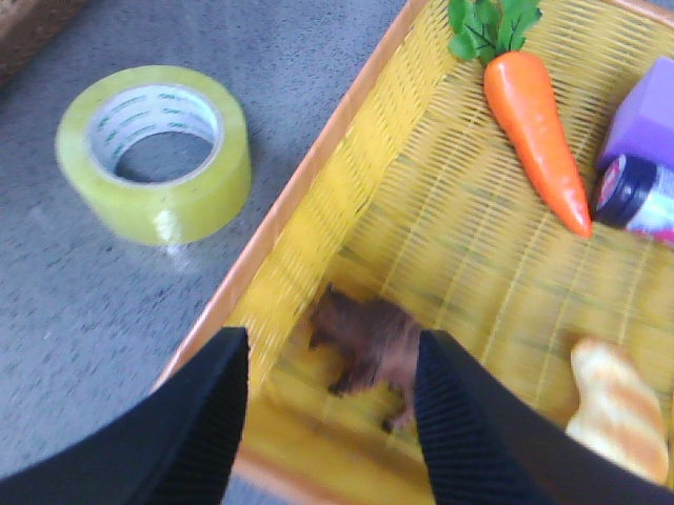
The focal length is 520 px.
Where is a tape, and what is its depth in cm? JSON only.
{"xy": [141, 102], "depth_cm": 34.4}
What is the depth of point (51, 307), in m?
0.313
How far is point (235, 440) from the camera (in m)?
0.077
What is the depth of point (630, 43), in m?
0.376
